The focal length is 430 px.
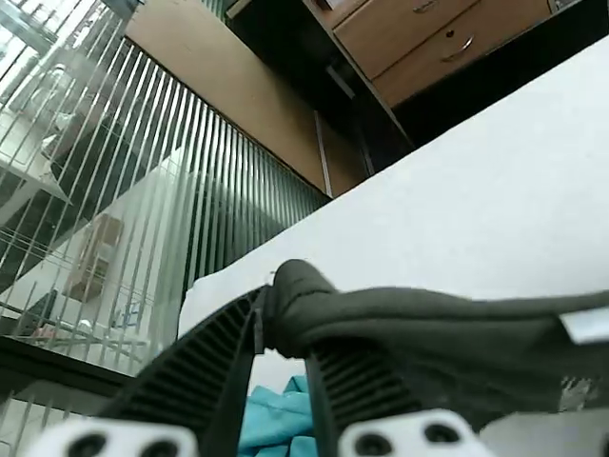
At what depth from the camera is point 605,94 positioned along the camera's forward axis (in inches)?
17.32

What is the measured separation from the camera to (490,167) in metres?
0.486

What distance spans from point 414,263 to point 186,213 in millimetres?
806

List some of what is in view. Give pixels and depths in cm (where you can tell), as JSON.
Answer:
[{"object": "teal shirt", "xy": [281, 423], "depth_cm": 41.5}, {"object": "cloth", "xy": [428, 333]}]

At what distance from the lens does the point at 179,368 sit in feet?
0.299

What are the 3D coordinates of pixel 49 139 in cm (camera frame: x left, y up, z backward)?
(57.7, 20.4, -98.0)

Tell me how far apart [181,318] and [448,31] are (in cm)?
114.4

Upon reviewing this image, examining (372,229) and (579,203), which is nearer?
(579,203)

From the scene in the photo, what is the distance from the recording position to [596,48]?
0.475m

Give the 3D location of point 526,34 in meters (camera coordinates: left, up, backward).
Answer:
(-0.657, 0.574, -1.272)

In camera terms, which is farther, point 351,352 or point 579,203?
point 579,203

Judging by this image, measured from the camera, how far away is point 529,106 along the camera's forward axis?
494mm

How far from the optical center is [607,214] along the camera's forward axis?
15.02 inches

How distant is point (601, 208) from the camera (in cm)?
38.8

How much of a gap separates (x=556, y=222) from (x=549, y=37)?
1.129m

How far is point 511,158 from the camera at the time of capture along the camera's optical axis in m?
0.474

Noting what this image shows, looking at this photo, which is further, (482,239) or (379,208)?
(379,208)

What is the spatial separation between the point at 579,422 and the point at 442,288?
0.164 metres
